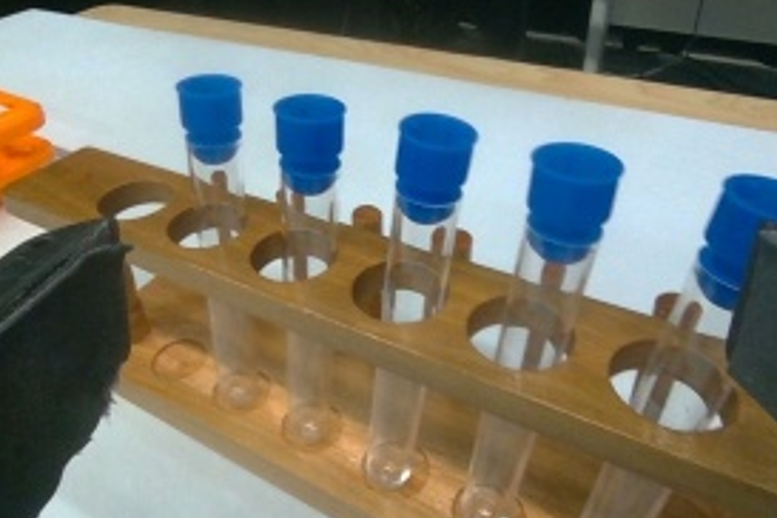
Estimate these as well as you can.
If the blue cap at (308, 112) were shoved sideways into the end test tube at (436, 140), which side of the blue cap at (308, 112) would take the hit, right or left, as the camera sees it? Right
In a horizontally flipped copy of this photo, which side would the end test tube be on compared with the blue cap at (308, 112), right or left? Left
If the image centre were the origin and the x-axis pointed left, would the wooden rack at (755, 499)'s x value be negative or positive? Negative
